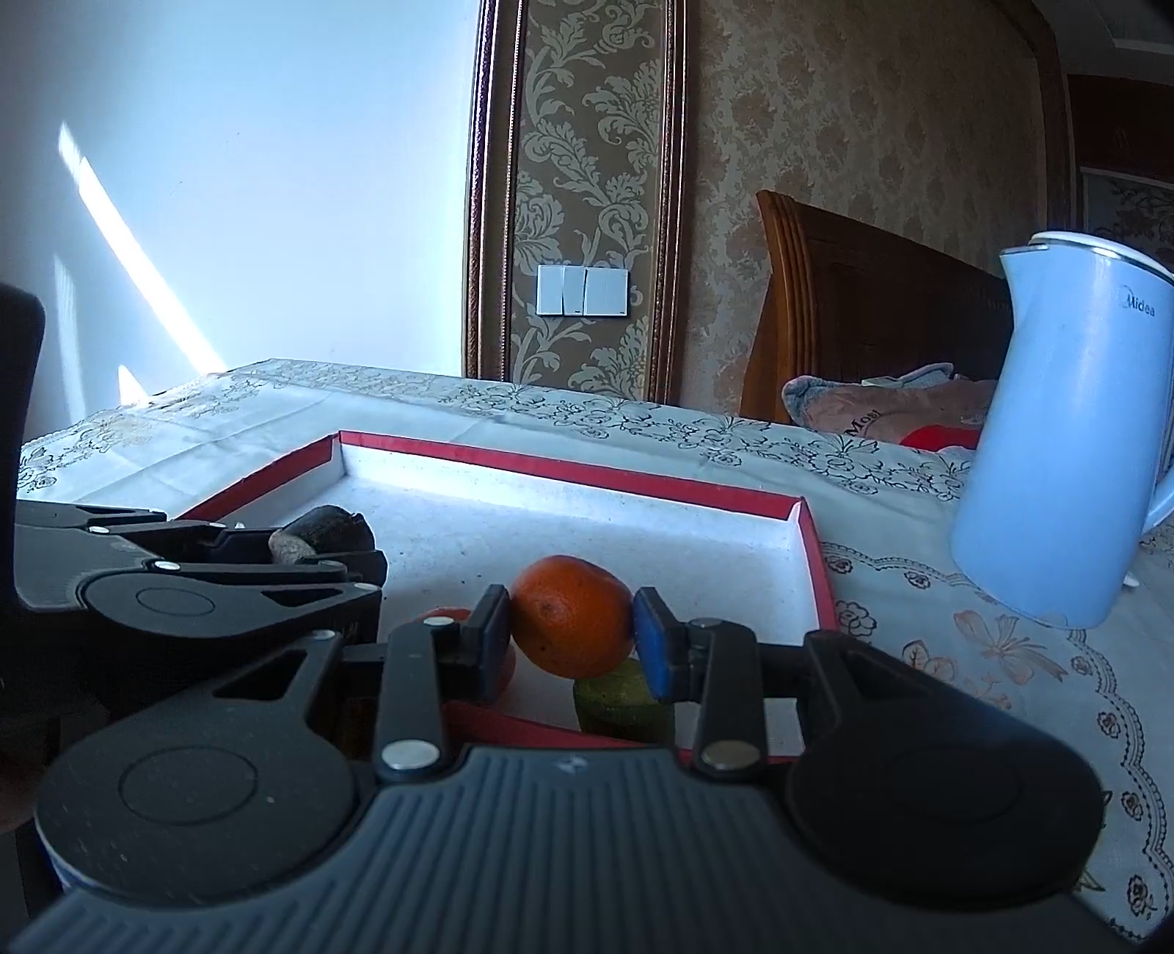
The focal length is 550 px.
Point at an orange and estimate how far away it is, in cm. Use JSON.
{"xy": [569, 607], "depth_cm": 13.0}
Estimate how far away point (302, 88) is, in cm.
68.8
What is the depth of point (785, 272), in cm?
102.9
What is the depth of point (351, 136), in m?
0.749
